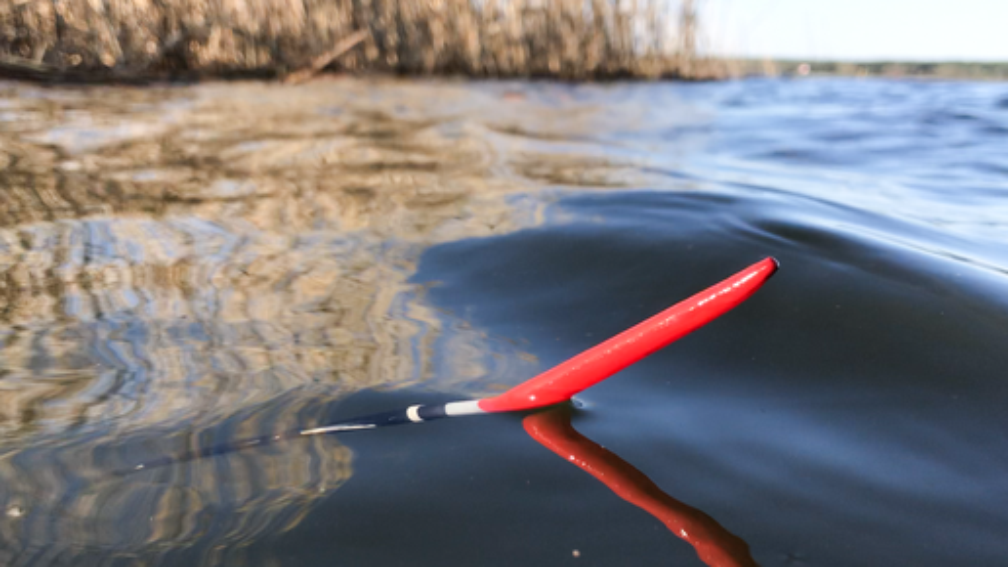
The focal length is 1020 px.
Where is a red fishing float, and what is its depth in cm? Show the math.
Location: (557, 376)
Opposite edges: (141, 464), (774, 270)
Size in the image = sqrt((774 - 141)^2 + (464 - 270)^2) = 662 px
True size ≈ 17.0 cm
Distance from the camera = focal length * true size / size in the image = 1020 * 17.0 / 662 = 26.2 cm
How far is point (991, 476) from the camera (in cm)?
27.0
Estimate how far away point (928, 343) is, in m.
0.341
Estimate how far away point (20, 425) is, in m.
0.278
